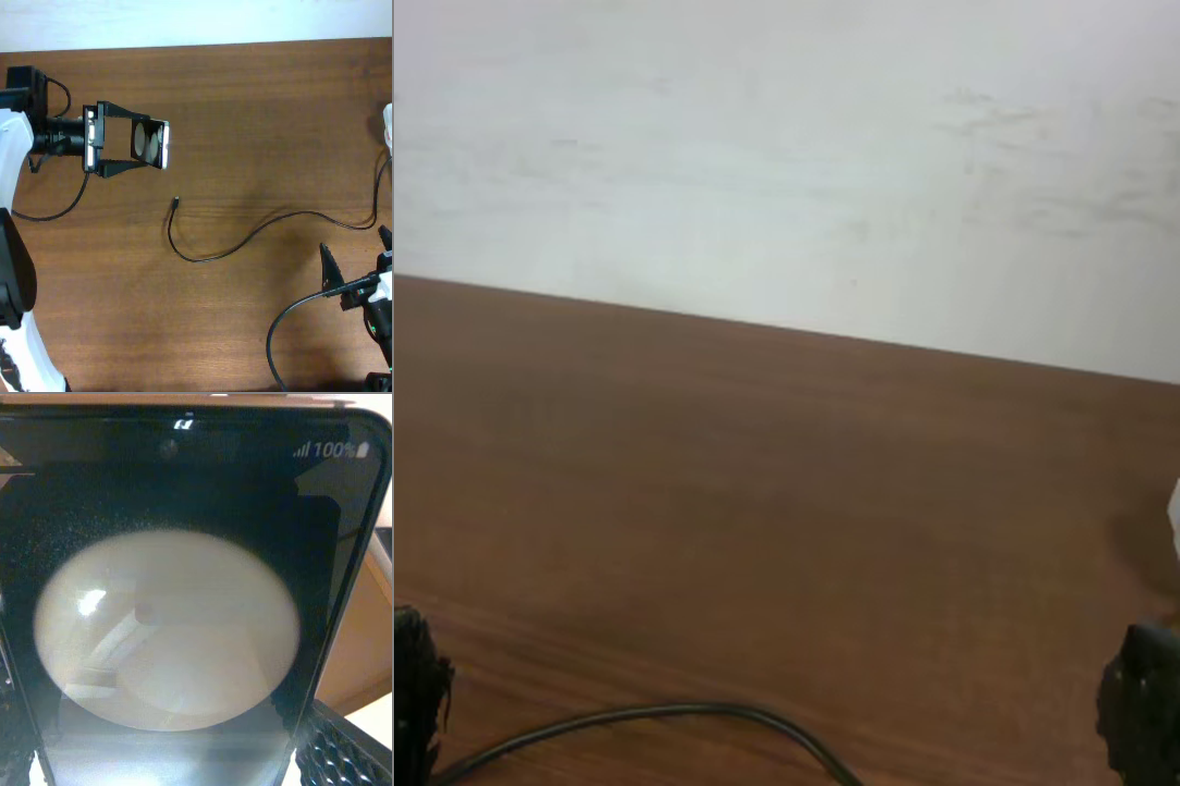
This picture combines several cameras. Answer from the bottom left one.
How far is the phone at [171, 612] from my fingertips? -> around 3.8 cm
